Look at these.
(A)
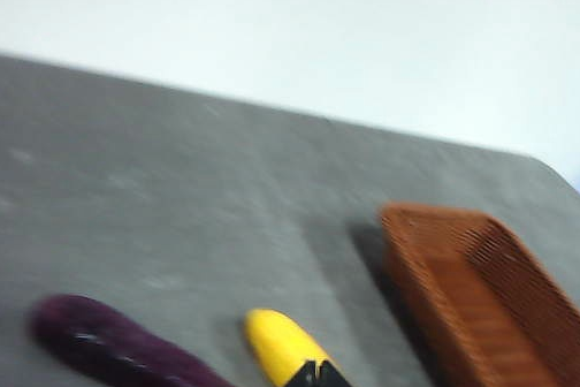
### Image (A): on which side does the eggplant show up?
Left

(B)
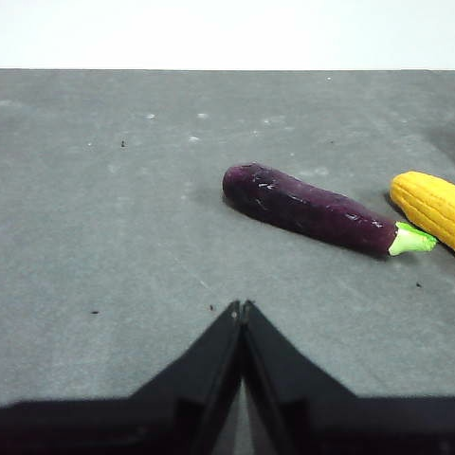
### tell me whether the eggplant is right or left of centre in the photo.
Right

